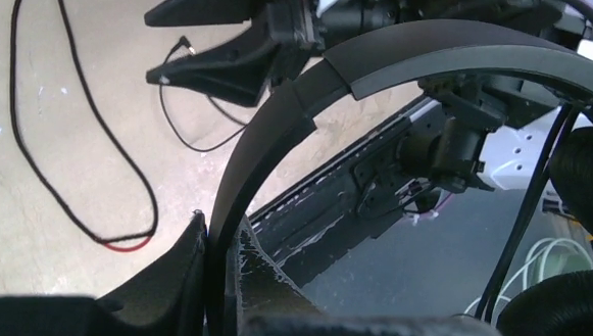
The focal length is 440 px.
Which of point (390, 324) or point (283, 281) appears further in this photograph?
point (283, 281)

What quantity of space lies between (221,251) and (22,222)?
397 mm

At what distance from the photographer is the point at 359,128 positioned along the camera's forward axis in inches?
24.64

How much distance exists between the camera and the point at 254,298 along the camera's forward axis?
8.1 cm

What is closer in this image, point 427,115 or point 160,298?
point 160,298

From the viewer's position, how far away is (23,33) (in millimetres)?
394

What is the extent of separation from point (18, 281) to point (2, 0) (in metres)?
0.276

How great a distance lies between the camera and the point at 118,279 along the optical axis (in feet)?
1.534

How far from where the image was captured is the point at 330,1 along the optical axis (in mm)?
238

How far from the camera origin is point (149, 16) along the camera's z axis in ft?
0.984

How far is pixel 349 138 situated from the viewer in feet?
2.025

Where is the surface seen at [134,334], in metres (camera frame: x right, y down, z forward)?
(-0.017, 0.017, 0.044)

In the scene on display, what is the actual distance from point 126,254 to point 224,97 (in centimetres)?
25.5

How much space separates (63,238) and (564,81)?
45.5cm

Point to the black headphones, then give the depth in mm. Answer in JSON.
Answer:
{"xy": [463, 51], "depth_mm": 99}

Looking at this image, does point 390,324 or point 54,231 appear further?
point 54,231

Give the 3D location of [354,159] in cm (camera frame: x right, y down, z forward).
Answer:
(7.7, -1.2, 61.5)

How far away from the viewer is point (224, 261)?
104 millimetres
